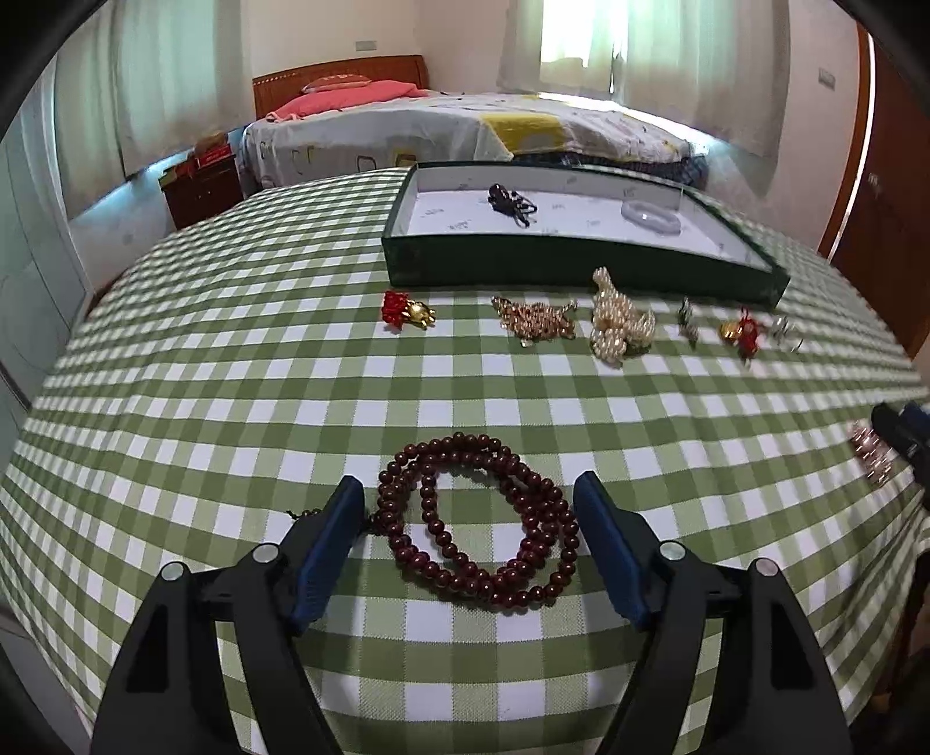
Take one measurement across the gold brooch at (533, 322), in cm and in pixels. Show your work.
Physical span: about 4.2 cm
Edge pixels: (500, 320), (575, 325)
Apparent span = sqrt((575 - 500)^2 + (325 - 320)^2) = 75 px
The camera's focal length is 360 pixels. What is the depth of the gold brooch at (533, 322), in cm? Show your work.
Depth = focal length * physical span / apparent span = 360 * 4.2 / 75 = 20.2 cm
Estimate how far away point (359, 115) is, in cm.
69.6
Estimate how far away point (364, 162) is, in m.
0.771
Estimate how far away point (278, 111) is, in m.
1.395
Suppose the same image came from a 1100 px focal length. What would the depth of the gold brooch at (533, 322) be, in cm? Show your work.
Depth = focal length * physical span / apparent span = 1100 * 4.2 / 75 = 61.6 cm
